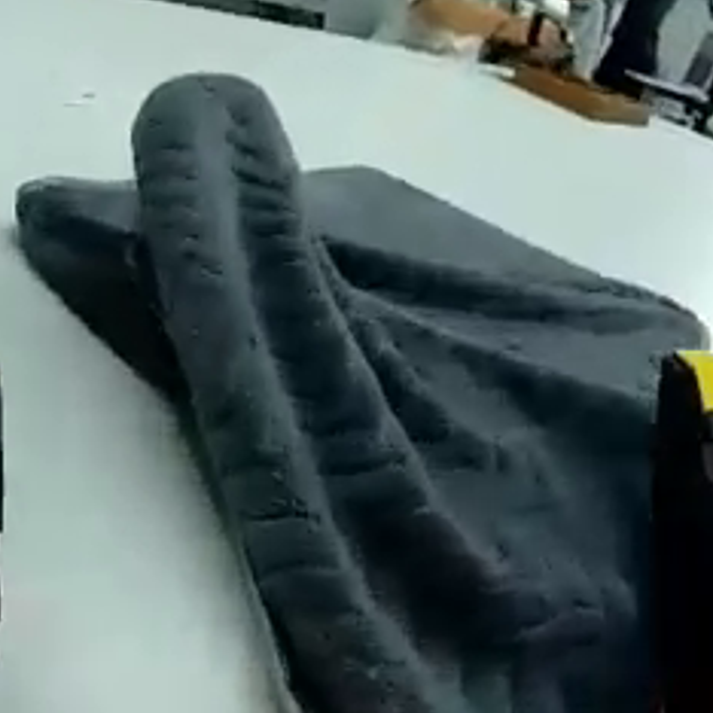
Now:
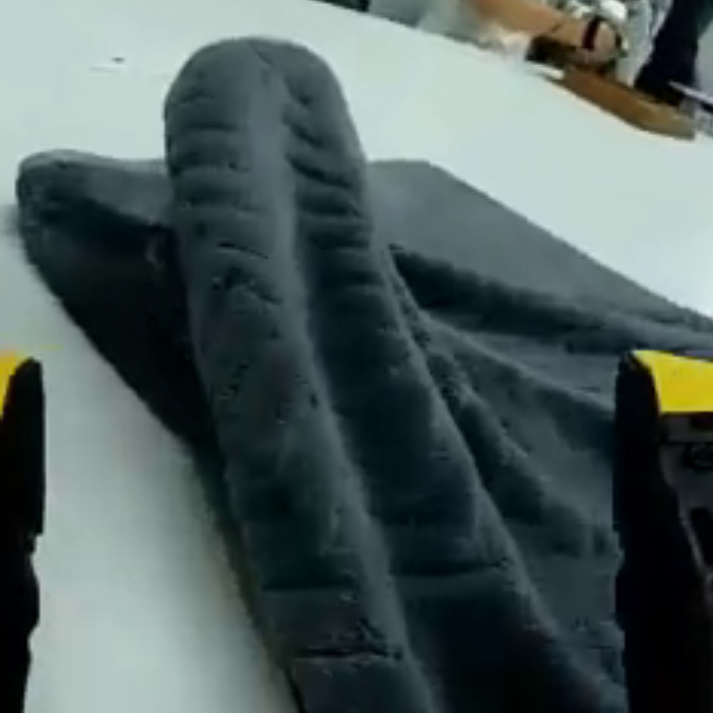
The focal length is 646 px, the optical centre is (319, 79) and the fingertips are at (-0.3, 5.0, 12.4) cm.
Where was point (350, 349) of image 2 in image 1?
[283, 310]
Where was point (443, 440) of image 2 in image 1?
[359, 379]
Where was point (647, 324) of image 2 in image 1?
[572, 293]
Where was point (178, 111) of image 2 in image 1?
[141, 137]
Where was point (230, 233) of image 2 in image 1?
[185, 229]
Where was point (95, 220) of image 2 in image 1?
[82, 232]
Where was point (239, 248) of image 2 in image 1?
[192, 238]
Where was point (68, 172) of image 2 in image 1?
[57, 194]
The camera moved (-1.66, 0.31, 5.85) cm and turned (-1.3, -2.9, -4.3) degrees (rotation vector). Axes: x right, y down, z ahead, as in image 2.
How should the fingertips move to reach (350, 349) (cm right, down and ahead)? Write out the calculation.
Same point in image 1: (283, 310)
Lens distortion: large, but it has little effect on this depth
Without the rotation = (283, 310) rotated by (1.3, 2.9, 4.3) degrees = (299, 291)
Parallax in y = 291 - 349 = -58 px
Pixels from centre = 291 - 79 = 212 px
Depth = (focal length * move down - pixels from centre * move ahead) / parallax = (646 * 0.31 - 212 * 5.85) / (-58) = (200.26 - 1240.2) / (-58) = -1039.94 / (-58) = 17.9 cm
Right of the camera: about 0.9 cm
Down from the camera: about 8.0 cm
Offset = (right, down, depth) - fingertips = (0.9, 8.0, 17.9) - (-0.3, 5.0, 12.4) = (1.2, 3.0, 5.5) cm
Between the fingers? no
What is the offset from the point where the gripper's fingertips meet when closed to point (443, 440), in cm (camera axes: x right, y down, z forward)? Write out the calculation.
Same point in image 1: (359, 379)
Lens distortion: too large to triangulate
Depth: about 15.3 cm
Right of the camera: about 3.4 cm
Down from the camera: about 9.8 cm
Offset = (right, down, depth) - fingertips = (3.4, 9.8, 15.3) - (-0.3, 5.0, 12.4) = (3.7, 4.8, 2.9) cm
Between the fingers? no
